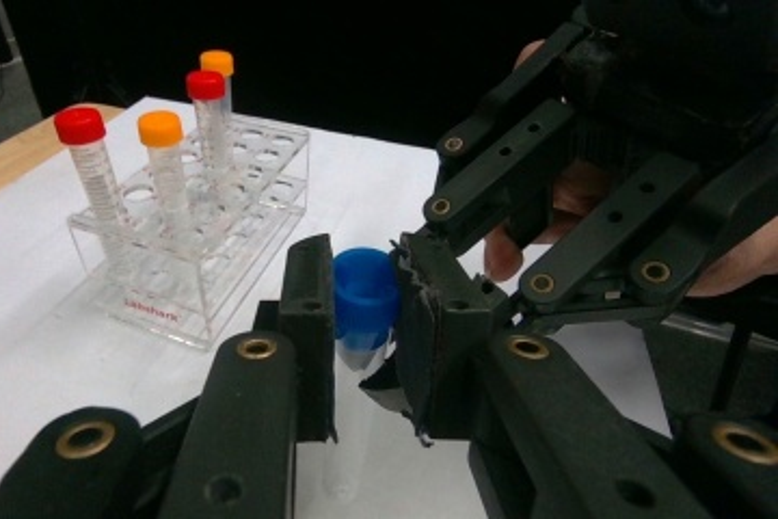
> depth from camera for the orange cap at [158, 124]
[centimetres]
23.0
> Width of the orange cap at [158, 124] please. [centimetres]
1.9
